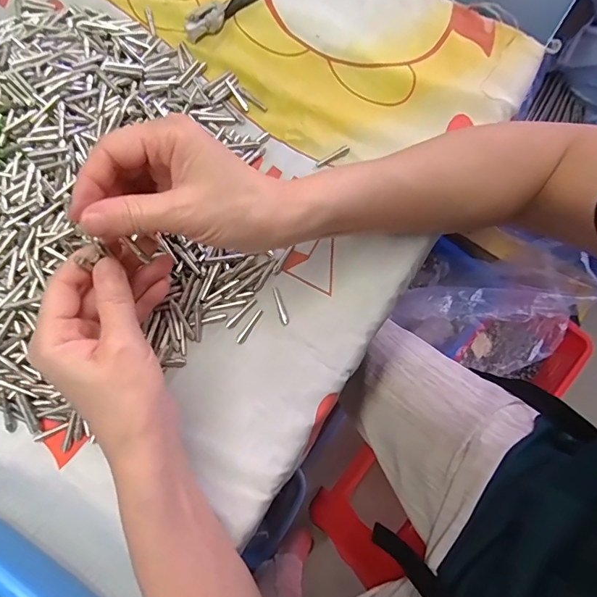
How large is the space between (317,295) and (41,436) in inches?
8.71

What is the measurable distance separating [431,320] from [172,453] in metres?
0.804

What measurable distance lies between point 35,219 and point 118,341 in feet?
0.489

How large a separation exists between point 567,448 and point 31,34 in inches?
23.68

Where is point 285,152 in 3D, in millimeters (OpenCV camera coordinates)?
(-11, -116, 340)

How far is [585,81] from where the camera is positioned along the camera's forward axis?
2.856 feet

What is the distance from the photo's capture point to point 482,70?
1.145 feet

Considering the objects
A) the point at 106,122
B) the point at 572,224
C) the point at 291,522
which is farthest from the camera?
the point at 291,522

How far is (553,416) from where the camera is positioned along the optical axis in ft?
1.490

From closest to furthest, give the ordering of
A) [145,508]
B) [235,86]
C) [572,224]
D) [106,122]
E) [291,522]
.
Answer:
[145,508] → [572,224] → [106,122] → [235,86] → [291,522]

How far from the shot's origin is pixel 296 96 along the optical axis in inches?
13.69

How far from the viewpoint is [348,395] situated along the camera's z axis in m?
0.597

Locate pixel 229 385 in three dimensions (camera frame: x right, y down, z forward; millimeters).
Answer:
(-50, 62, 297)

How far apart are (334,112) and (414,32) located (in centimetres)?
9.8

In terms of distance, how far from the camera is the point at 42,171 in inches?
11.80

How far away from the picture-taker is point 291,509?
0.924 metres

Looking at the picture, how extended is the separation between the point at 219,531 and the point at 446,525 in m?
0.300

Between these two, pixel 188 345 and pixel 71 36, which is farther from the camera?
pixel 71 36

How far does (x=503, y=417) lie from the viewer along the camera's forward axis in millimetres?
472

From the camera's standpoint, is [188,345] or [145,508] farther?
[188,345]

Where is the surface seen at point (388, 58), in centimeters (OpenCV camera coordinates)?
(7.3, -19.6, 35.3)

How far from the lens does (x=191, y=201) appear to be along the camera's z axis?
0.681ft
